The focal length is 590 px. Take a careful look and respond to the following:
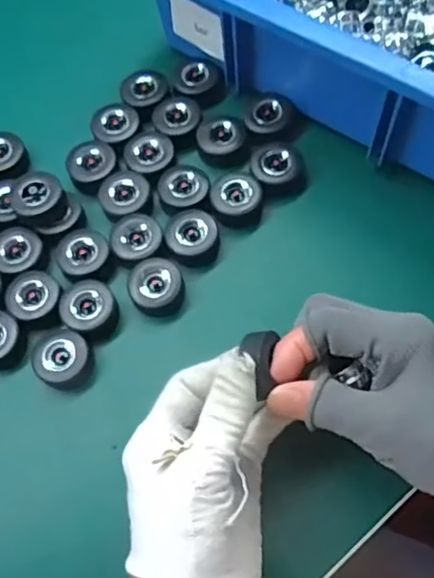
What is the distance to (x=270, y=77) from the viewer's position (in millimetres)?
454

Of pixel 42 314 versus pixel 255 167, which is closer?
pixel 42 314

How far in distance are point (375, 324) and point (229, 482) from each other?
109 millimetres

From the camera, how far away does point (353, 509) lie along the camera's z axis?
395 millimetres

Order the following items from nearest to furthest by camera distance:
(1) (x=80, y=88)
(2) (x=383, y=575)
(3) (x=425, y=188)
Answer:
(3) (x=425, y=188)
(2) (x=383, y=575)
(1) (x=80, y=88)

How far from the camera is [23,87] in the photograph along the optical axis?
0.55m

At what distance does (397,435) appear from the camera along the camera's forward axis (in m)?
0.30

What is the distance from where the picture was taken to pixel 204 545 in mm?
265

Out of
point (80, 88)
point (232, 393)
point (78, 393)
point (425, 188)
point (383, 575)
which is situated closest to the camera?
point (232, 393)

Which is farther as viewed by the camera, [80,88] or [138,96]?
[80,88]

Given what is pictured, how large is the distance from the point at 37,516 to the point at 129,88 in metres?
0.32

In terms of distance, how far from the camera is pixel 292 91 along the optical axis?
45.4 centimetres

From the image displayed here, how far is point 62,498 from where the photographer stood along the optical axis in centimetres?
36.9

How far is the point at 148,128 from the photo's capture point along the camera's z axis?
465 millimetres

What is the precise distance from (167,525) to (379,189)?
0.967 ft

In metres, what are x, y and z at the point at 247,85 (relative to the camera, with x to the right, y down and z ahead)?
(0.023, -0.153, 0.463)

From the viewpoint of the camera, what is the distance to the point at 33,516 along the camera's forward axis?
36.4 cm

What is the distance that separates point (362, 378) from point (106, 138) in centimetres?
26.6

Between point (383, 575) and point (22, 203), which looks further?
point (383, 575)

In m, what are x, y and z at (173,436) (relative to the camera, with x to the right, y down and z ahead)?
(-0.023, 0.079, 0.310)

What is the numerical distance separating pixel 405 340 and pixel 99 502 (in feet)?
0.71

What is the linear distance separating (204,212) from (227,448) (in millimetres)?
191

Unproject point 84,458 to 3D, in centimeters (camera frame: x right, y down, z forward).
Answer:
(-8.7, 11.2, 37.8)
